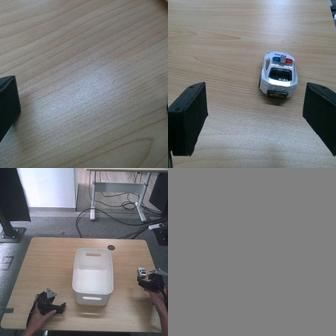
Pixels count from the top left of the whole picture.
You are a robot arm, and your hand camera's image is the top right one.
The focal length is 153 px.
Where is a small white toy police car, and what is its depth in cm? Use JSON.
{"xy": [278, 76], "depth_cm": 16.3}
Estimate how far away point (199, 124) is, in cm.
8.4
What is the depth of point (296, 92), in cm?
18.3
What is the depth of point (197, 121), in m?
0.08
